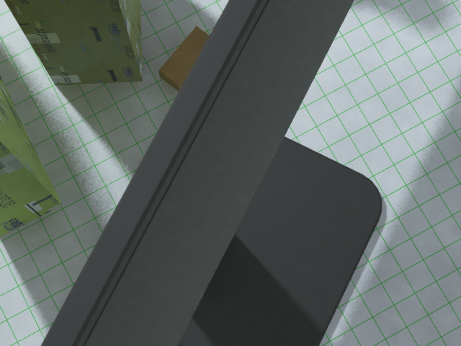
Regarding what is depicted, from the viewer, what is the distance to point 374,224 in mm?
665

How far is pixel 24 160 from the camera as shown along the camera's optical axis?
22.41 inches

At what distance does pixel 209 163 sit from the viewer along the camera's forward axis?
0.29m

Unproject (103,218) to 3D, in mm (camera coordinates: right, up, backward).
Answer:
(-94, -34, -677)

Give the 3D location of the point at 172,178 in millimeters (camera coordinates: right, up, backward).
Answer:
(-15, -1, -243)

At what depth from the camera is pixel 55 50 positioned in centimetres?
62.8

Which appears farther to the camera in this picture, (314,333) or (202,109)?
(314,333)

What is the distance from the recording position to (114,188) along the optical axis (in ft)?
2.24

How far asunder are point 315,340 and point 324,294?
0.03m

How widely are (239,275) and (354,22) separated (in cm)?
21.8

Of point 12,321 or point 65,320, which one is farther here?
point 12,321

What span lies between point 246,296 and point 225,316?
2.1cm

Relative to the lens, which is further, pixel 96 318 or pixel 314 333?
pixel 314 333

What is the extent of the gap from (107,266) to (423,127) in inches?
19.65

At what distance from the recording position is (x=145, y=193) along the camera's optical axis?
23.3 centimetres

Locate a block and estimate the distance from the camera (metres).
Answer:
[183,59], 0.687 metres

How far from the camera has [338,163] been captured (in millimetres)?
677

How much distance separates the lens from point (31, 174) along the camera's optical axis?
57.6 centimetres
